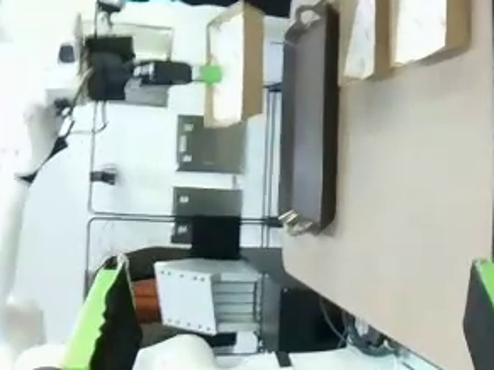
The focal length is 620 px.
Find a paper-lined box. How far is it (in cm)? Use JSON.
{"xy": [235, 33], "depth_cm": 75.2}
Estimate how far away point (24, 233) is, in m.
4.009
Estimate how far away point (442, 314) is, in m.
0.605
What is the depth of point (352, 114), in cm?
90.4
